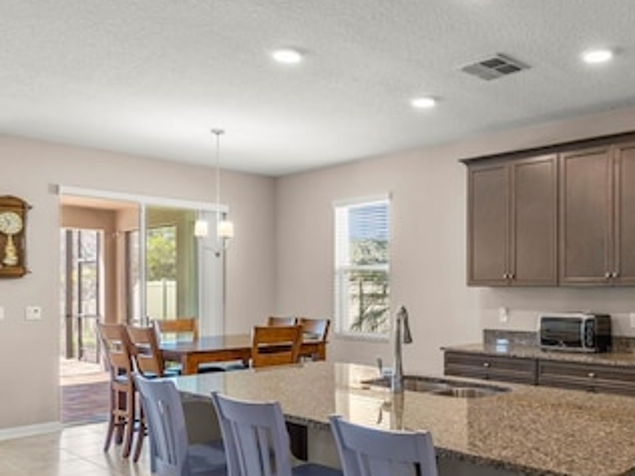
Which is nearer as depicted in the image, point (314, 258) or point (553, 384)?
point (553, 384)

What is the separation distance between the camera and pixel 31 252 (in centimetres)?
635

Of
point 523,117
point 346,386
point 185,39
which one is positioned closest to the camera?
point 346,386

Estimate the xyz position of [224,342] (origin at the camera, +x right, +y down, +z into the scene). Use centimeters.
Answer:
(-76, 90, 571)

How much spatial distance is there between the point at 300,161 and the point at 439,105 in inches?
97.3

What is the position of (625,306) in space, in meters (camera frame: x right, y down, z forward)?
(2.25, 0.49, 4.47)

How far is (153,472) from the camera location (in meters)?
3.05

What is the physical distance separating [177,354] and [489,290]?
8.40ft

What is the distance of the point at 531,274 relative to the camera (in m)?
4.78

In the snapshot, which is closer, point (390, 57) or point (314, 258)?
point (390, 57)

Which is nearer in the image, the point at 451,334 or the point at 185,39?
the point at 185,39

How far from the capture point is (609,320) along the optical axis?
452 centimetres

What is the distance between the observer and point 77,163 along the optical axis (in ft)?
22.0

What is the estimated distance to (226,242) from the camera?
24.8 feet

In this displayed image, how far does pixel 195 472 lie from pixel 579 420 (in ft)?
5.10

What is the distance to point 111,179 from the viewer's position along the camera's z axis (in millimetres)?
6885

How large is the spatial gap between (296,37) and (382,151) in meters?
2.85

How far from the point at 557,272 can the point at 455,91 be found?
1.49 meters

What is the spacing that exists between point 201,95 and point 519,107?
7.32 ft

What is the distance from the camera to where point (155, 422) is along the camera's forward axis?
114 inches

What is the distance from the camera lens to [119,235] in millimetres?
9378

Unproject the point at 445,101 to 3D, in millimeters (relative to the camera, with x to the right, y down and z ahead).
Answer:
(916, -961, 4663)

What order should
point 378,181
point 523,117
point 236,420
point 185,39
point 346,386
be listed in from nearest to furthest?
point 236,420
point 346,386
point 185,39
point 523,117
point 378,181
